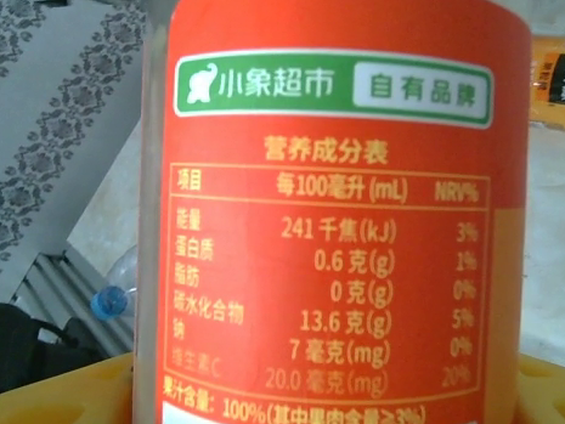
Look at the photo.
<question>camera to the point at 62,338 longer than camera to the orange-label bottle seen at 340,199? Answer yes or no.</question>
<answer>yes</answer>
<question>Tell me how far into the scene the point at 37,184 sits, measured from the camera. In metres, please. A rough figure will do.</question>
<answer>0.75 m</answer>
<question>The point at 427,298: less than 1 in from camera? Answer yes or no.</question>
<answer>no</answer>
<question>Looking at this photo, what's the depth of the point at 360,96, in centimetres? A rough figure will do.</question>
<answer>5 cm</answer>
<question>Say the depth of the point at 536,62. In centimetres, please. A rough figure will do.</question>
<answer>27 cm</answer>
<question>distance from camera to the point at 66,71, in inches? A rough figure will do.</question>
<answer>29 in</answer>
